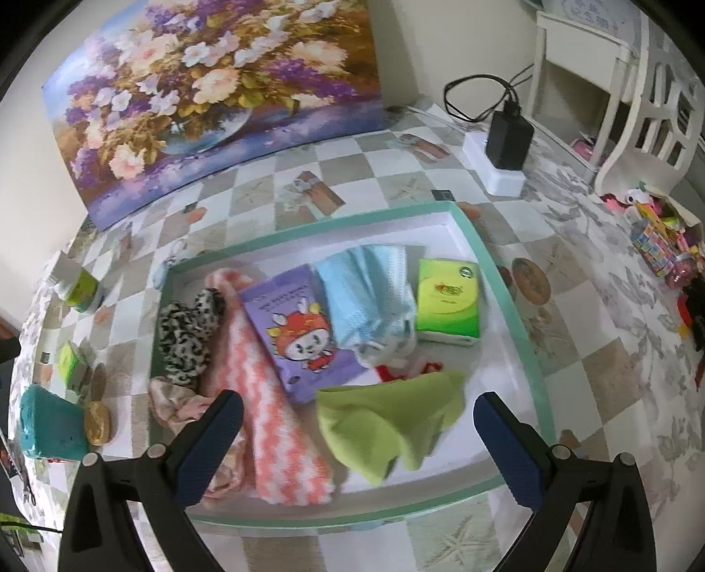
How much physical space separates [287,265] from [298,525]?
219 mm

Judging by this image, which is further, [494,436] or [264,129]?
[264,129]

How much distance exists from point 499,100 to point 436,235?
452 mm

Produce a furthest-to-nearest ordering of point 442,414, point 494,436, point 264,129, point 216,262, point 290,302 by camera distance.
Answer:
point 264,129 > point 216,262 > point 290,302 > point 442,414 > point 494,436

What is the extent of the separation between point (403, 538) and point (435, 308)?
0.17 metres

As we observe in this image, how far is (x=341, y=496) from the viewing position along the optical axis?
14.9 cm

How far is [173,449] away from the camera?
0.196 ft

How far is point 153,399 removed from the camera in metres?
0.15

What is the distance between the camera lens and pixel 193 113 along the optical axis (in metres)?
0.32

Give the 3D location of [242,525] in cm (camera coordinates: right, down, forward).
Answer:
(-7.3, 15.3, 11.8)

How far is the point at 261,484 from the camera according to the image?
0.14 meters

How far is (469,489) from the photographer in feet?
0.43

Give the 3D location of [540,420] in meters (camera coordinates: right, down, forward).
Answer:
(0.134, 0.092, 0.145)

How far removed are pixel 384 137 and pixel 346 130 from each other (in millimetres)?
64

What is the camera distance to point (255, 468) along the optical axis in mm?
148

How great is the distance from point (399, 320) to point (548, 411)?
129 millimetres

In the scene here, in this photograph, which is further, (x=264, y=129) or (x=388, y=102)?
(x=388, y=102)

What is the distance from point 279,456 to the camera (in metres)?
0.15

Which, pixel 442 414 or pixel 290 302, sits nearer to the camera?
pixel 442 414

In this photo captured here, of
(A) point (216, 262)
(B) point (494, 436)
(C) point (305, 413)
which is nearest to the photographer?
(B) point (494, 436)

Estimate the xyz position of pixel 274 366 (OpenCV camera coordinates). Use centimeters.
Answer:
(-5.7, 5.8, 18.8)

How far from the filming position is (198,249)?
29.8 cm

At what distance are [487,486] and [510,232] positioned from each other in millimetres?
247
